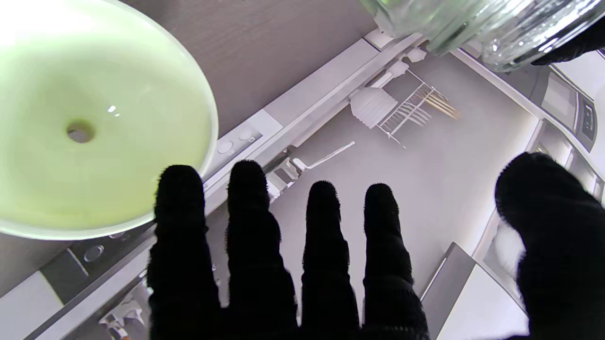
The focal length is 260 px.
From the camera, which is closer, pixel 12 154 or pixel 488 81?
pixel 12 154

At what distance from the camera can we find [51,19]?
4.76 inches

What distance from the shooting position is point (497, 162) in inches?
21.71

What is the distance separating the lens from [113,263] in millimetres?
373

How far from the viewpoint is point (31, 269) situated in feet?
1.083

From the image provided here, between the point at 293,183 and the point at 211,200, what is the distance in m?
0.139

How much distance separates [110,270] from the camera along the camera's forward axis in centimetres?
36.8

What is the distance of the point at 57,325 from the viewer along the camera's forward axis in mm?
330

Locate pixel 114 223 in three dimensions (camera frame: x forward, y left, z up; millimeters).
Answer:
(130, 98, -28)

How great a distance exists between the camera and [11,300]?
328 millimetres

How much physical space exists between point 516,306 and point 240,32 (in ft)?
1.925

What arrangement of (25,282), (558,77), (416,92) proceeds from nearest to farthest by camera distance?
(25,282)
(416,92)
(558,77)

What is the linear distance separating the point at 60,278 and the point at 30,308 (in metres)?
0.044

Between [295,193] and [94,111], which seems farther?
[295,193]

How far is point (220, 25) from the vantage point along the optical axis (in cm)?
22.5

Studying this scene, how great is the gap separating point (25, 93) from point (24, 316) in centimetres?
37.3

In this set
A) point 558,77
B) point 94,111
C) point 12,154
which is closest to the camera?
point 12,154

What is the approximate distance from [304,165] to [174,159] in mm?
308

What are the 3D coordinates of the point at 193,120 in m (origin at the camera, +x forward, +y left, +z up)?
(0.167, 0.075, 0.031)

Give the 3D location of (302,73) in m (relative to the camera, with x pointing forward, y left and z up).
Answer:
(0.513, 0.012, 0.187)

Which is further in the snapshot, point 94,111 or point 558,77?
point 558,77

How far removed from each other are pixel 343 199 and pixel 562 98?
0.718 m

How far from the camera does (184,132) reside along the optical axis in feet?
0.560
